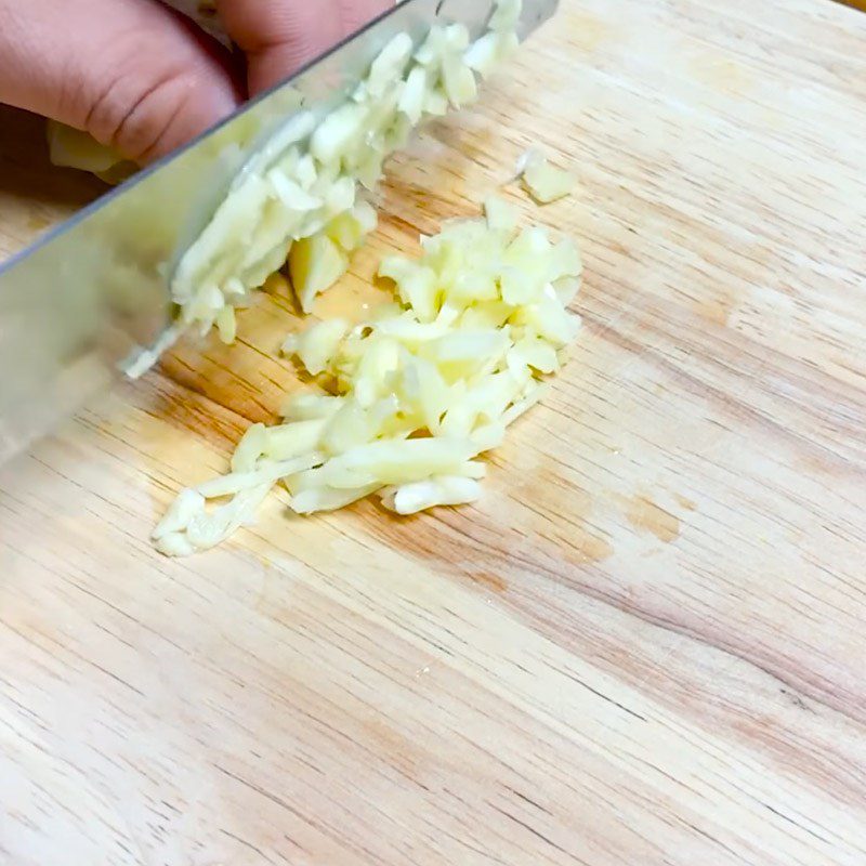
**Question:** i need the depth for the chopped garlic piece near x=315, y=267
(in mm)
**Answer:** Its depth is about 253 mm.

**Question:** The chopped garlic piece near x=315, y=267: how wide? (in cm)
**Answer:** I'd say 0.8 cm.

